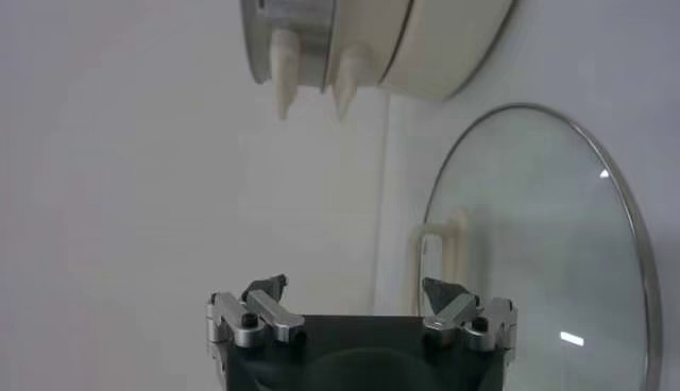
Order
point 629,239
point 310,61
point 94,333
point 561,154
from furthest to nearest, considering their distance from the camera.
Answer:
point 94,333, point 310,61, point 561,154, point 629,239

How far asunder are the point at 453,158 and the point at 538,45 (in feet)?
0.488

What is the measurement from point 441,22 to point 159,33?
0.547 metres

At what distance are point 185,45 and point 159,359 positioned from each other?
0.559m

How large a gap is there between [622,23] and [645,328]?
0.172 meters

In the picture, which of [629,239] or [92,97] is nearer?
[629,239]

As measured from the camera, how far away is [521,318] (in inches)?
10.70

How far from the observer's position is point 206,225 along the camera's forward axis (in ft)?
2.032

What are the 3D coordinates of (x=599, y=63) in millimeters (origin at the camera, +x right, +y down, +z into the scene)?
(161, -83, 216)

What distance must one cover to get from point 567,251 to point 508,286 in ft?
0.222

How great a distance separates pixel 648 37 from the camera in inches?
7.42

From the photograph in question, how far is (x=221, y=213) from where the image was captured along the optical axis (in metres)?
0.622

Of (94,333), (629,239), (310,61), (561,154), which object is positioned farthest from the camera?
(94,333)

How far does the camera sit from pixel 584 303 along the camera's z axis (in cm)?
21.7

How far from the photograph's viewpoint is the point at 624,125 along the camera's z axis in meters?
0.199

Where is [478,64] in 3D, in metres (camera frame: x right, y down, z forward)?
(0.129, -0.124, 0.327)

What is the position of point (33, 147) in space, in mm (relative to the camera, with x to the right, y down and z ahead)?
(-528, -85, 592)

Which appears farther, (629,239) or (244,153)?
(244,153)

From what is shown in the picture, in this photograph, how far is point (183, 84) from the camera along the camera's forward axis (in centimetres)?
61.8

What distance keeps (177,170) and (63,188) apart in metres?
0.195

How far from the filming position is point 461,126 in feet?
1.243

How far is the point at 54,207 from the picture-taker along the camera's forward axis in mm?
595

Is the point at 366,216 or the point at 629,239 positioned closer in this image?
the point at 629,239
